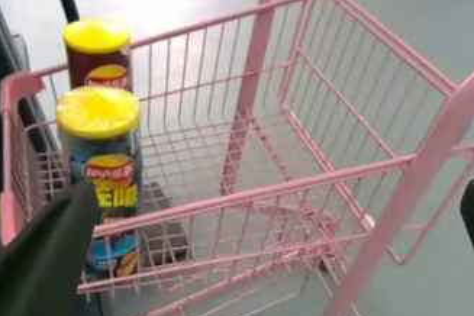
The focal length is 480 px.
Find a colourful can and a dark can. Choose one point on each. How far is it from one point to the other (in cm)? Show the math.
Colourful can: at (99, 110), depth ≈ 38.6 cm
Dark can: at (94, 36), depth ≈ 49.2 cm
Offset in the image plane ≈ 10.6 cm
Depth offset = 49.2 − 38.6 = 10.6 cm
Distance = √(offset in the image plane² + depth offset²) = √(10.6² + 10.6²) = 15.0 cm
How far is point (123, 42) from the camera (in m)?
0.495
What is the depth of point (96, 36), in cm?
49.2
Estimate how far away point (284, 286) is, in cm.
118.0
